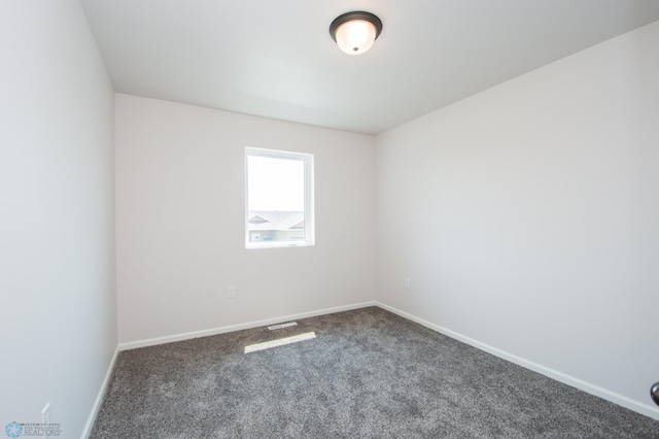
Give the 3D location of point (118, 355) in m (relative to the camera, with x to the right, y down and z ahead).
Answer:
(-1.92, 1.24, 2.61)

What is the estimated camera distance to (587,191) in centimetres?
205

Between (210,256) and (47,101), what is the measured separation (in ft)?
6.90

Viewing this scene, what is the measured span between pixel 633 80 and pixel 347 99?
2089 mm

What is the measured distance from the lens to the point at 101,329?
203 cm

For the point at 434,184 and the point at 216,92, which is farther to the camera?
the point at 434,184

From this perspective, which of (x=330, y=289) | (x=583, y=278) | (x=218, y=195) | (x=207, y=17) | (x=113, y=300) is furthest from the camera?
(x=330, y=289)

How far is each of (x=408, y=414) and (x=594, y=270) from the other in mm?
1643

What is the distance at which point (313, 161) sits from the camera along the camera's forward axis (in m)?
3.71

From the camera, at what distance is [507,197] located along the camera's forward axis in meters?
2.54

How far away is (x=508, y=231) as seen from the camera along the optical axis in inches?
99.7

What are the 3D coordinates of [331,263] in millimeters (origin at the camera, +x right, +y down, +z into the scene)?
(21, 586, 3824)

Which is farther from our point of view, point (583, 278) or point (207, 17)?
point (583, 278)

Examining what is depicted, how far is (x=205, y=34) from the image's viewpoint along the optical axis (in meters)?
1.88

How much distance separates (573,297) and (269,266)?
2.84 meters

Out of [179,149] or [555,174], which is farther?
[179,149]

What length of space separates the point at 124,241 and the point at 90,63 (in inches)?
61.6

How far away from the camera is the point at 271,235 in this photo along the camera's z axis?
11.7 feet

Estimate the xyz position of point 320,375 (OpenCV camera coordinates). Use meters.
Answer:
(-0.07, 1.24, 2.28)

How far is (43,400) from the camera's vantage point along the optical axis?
110cm

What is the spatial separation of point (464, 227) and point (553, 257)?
2.63 feet

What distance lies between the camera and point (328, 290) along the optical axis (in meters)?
3.80

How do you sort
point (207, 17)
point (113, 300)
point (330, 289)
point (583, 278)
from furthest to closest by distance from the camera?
point (330, 289) > point (113, 300) > point (583, 278) > point (207, 17)
